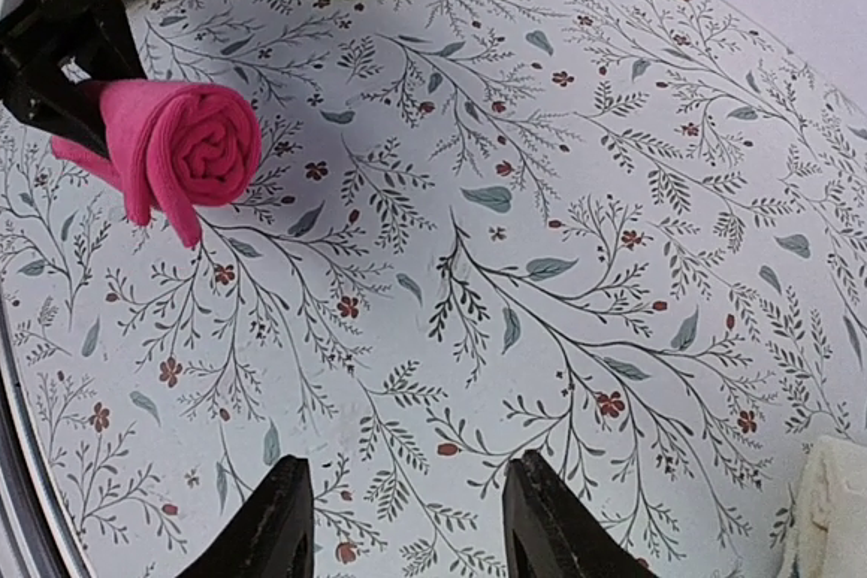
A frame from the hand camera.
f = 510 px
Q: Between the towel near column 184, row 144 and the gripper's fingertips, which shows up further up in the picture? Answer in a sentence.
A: The towel near column 184, row 144 is further up in the picture.
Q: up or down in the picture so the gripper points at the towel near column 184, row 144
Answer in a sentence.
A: As shown by the wrist cam, the gripper reaches the towel near column 184, row 144 in aim by moving up.
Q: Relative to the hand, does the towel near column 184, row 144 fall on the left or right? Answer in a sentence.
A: Relative to the gripper, the towel near column 184, row 144 is on the left.
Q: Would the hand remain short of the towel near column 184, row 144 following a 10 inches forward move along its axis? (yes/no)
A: no
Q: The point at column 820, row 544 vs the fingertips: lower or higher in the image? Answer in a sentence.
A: In the image, the point at column 820, row 544 appears lower than the fingertips.
